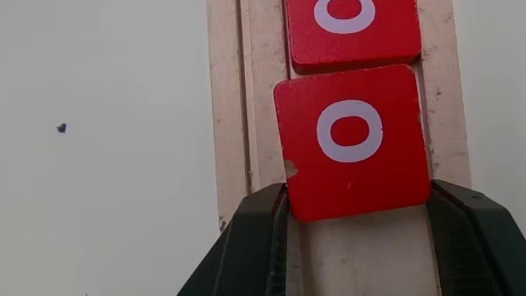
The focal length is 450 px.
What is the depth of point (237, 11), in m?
0.114
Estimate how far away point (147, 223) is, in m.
0.113
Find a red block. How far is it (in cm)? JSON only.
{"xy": [354, 146], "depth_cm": 9.3}
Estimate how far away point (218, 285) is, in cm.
6.5
